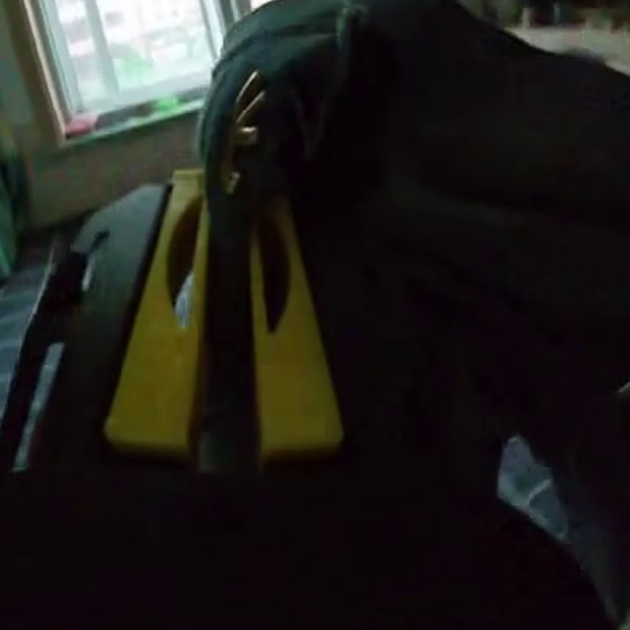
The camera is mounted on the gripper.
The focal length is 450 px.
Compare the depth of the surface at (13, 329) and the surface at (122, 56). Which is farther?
It's the surface at (122, 56).
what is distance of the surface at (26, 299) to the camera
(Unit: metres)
The depth is 1.47 m.
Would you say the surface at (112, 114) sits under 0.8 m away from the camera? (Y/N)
N
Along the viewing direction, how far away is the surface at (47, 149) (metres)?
Roughly 1.64 m from the viewpoint.
